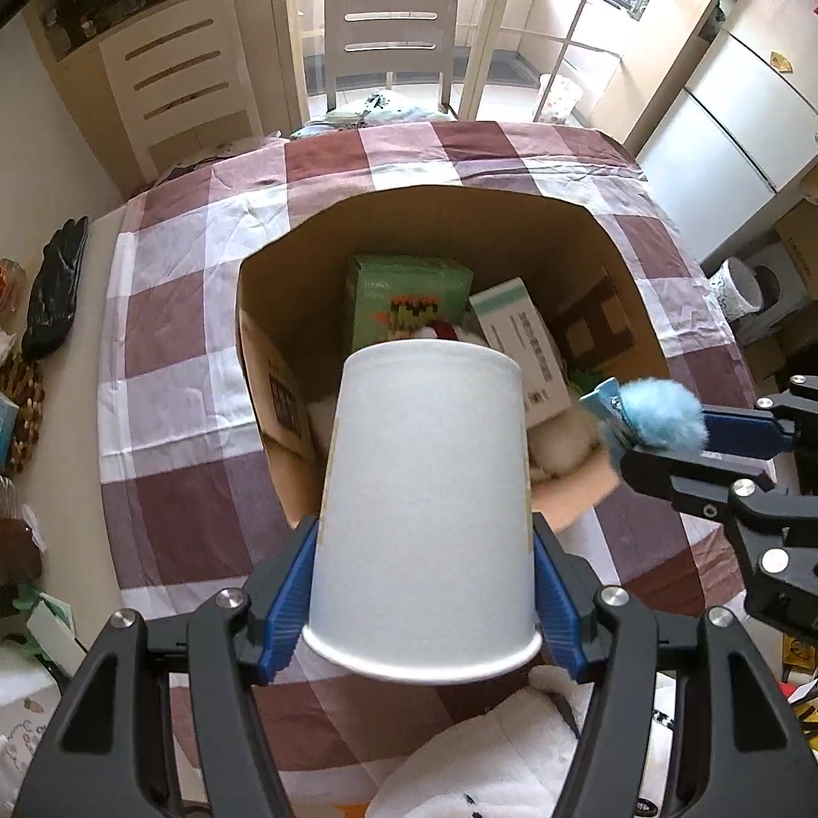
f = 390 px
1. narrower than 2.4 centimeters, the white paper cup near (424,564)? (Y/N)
N
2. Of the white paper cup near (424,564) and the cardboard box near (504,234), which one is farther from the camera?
the cardboard box
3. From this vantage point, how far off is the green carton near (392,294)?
23.9 centimeters
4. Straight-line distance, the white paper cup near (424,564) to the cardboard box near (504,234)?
23.8 centimeters
